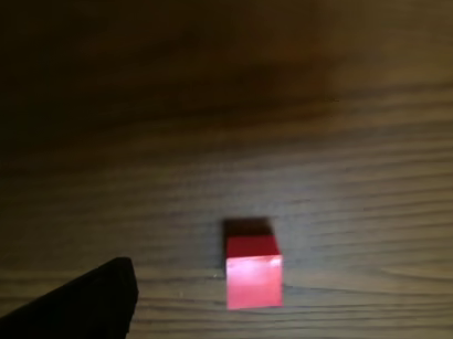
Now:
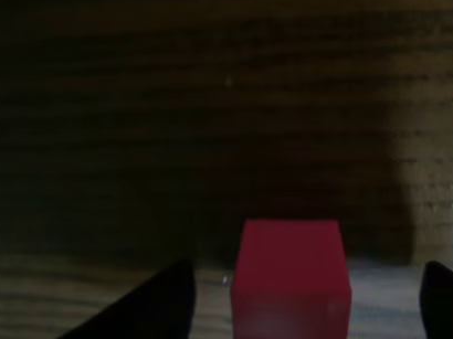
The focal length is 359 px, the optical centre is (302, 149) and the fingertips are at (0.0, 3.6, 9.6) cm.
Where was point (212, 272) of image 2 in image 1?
[209, 271]
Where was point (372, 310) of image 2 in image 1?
[298, 289]
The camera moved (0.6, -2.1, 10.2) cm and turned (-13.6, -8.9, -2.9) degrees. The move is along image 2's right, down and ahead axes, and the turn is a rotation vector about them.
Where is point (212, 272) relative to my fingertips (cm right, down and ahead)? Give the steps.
Match in image 1: (209, 271)
Lens distortion: small
Without the rotation = (209, 271) rotated by (13.6, 8.9, 2.9) degrees = (266, 176)
Shift in y = 176 − 272 = -96 px
Pixels from centre = 176 − 149 = 27 px
Depth = (focal length × move down − pixels from centre × move ahead) ÷ shift = (359 × (-2.1) − 27 × 10.2) ÷ (-96) = (-753.9 − 275.4) ÷ (-96) = -1029.3 ÷ (-96) = 10.7 cm
Right of the camera = (x − centre x) × depth ÷ focal length = (212 − 302) × 10.7 ÷ 359 = -2.7 cm
Down from the camera = (y − centre y) × depth ÷ focal length = (272 − 149) × 10.7 ÷ 359 = 3.7 cm
Offset = (right, down, depth) − fingertips = (-2.7, 3.7, 10.7) − (0.0, 3.6, 9.6) = (-2.7, 0.1, 1.1) cm
Between the fingers? maybe
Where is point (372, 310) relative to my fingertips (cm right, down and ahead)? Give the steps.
Match in image 1: (298, 289)
Lens distortion: small
Without the rotation = (298, 289) rotated by (13.6, 8.9, 2.9) degrees = (348, 199)
Shift in y = 199 − 310 = -111 px
Pixels from centre = 199 − 149 = 50 px
Depth = (focal length × move down − pixels from centre × move ahead) ÷ shift = (359 × (-2.1) − 50 × 10.2) ÷ (-111) = (-753.9 − 510) ÷ (-111) = -1263.9 ÷ (-111) = 11.4 cm
Right of the camera = (x − centre x) × depth ÷ focal length = (372 − 302) × 11.4 ÷ 359 = 2.2 cm
Down from the camera = (y − centre y) × depth ÷ focal length = (310 − 149) × 11.4 ÷ 359 = 5.1 cm
Offset = (right, down, depth) − fingertips = (2.2, 5.1, 11.4) − (0.0, 3.6, 9.6) = (2.2, 1.5, 1.8) cm
Between the fingers? no
